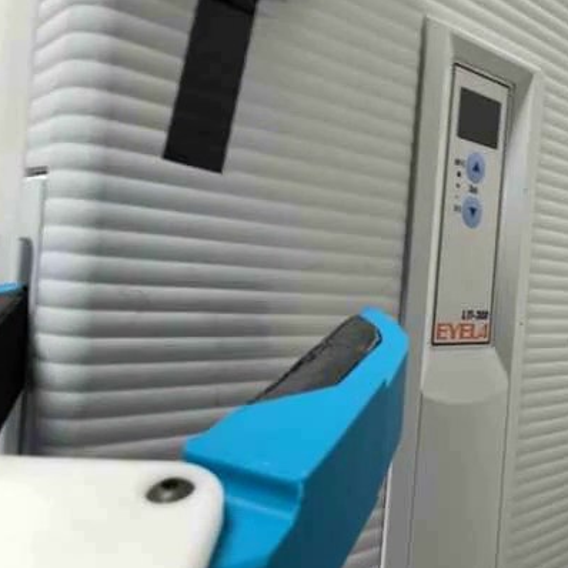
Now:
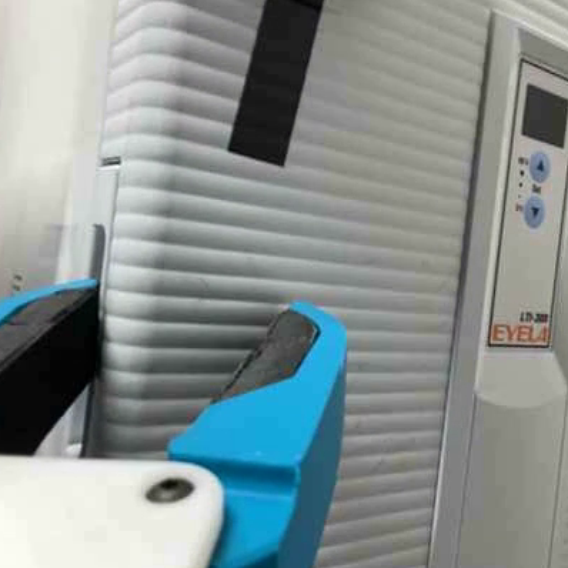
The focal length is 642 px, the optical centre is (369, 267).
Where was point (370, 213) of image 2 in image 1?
[310, 216]
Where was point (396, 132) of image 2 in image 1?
[333, 135]
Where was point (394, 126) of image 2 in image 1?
[331, 129]
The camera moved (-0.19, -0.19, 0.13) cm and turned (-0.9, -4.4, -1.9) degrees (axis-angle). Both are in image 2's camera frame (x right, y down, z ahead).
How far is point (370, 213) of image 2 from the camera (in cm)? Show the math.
Same point in image 1: (310, 216)
Lens distortion: small
Corrected for the turn = (310, 216) rotated by (0.9, 4.4, 1.9) degrees = (361, 205)
Parallax in x = 361 - 370 = -9 px, too small to triangulate
Depth ~ 14.1 cm
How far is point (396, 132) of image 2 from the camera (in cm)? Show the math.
Same point in image 1: (333, 135)
Lens distortion: small
Corrected for the turn = (333, 135) rotated by (0.9, 4.4, 1.9) degrees = (387, 124)
Parallax in x = 387 - 396 = -9 px, too small to triangulate
Depth ~ 14.4 cm
